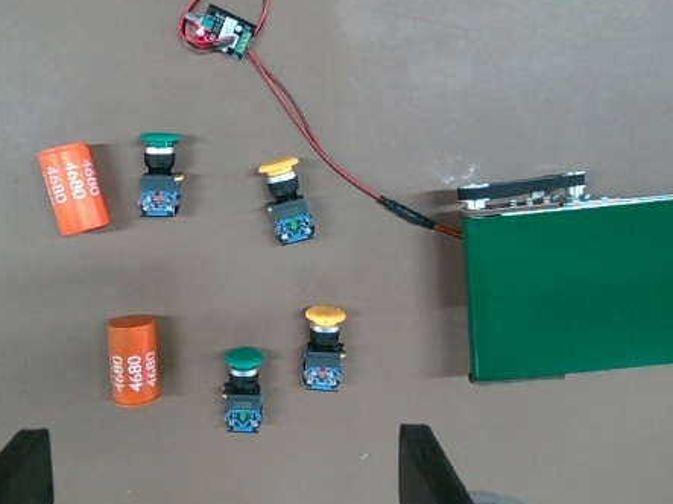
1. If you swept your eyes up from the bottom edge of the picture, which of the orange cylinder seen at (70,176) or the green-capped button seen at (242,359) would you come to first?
The green-capped button
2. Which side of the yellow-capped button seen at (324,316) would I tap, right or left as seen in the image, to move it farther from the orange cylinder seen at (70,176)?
Left
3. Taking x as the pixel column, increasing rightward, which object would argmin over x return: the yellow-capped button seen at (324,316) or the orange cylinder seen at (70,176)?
The orange cylinder
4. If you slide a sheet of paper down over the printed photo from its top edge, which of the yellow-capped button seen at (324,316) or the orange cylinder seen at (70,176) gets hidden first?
The orange cylinder
